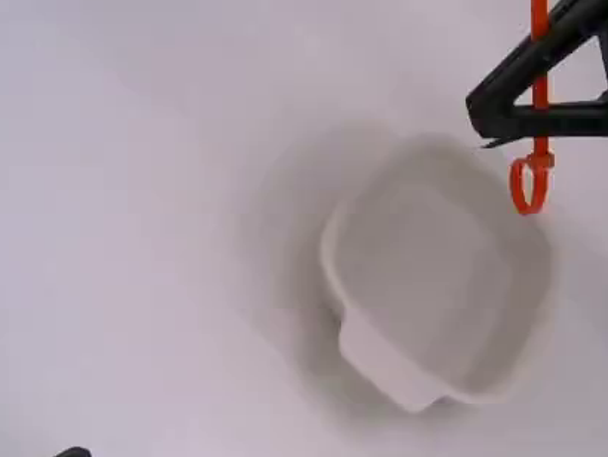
For the log: distance between pixel 195,97 and pixel 552,21?
(a) 38 centimeters
(b) 25 centimeters
b
For the log: distance between pixel 329,67 and pixel 278,60?
(a) 11 centimeters
(b) 7 centimeters
(c) 17 centimeters
(d) 5 centimeters
d
For the log: distance between pixel 12,371 and pixel 162,431?
(a) 11 centimeters
(b) 3 centimeters
(c) 7 centimeters
(d) 4 centimeters
c
Pixel 552,21 or pixel 162,431, farther from camera?
(a) pixel 552,21
(b) pixel 162,431
b
